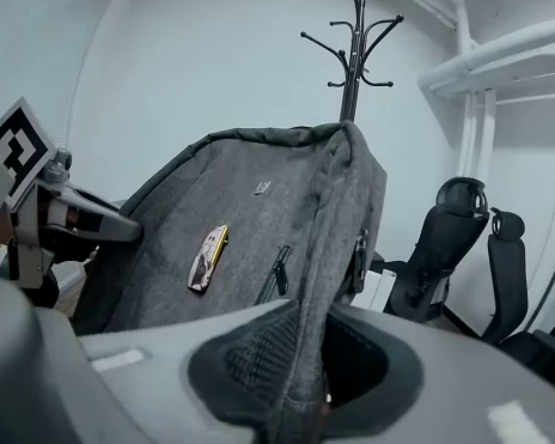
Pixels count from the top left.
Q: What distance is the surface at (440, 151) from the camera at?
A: 47.2 inches
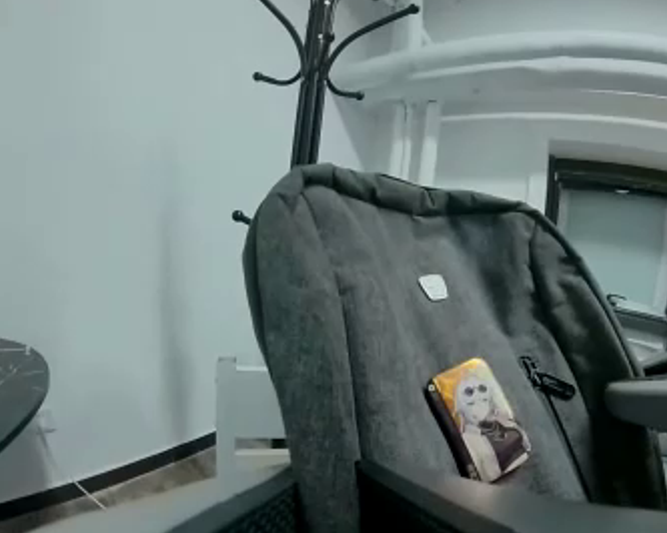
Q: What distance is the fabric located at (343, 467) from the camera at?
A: 3.3 inches
